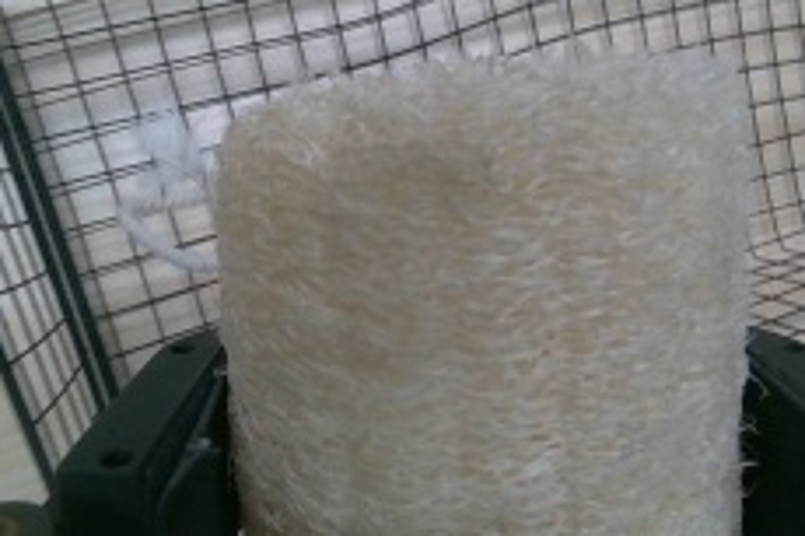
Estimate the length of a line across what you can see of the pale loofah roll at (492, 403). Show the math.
True size ≈ 5.0 cm
Edges: (237, 406), (738, 402)
Size in the image = √((738 − 237)² + (406 − 402)²) = 501 px
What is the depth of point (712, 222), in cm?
6.9
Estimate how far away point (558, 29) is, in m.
0.251
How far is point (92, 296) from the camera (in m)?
0.223
